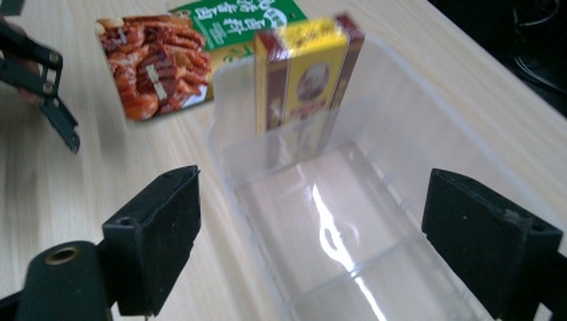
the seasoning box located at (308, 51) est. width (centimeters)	6.2
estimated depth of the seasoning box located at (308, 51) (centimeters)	15.2
